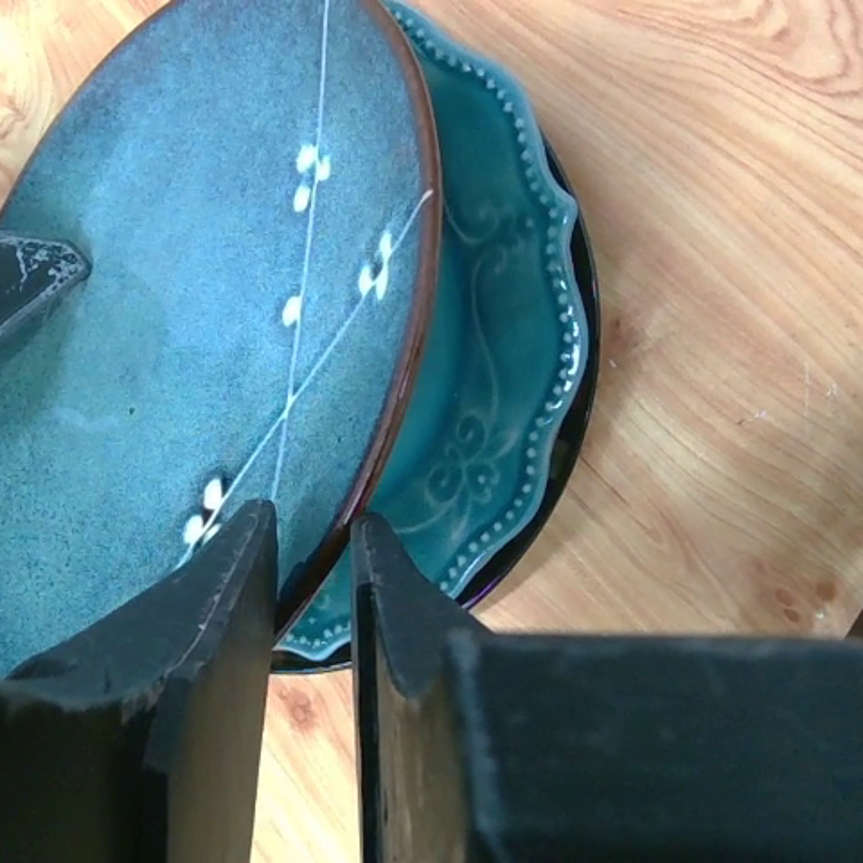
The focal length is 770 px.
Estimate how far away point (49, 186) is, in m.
0.265
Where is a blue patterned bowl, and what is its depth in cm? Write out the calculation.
Position in the image: (504, 351)
Edge pixels: (474, 573), (491, 63)
Apparent size = √((491 − 474)² + (573 − 63)²) = 510 px
Real size ≈ 13.1 cm
Depth = focal length × real size / apparent size = 770 × 13.1 / 510 = 19.8 cm
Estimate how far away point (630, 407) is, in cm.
23.7
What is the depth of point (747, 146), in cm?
22.3
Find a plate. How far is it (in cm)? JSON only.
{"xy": [204, 387], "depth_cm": 20.4}
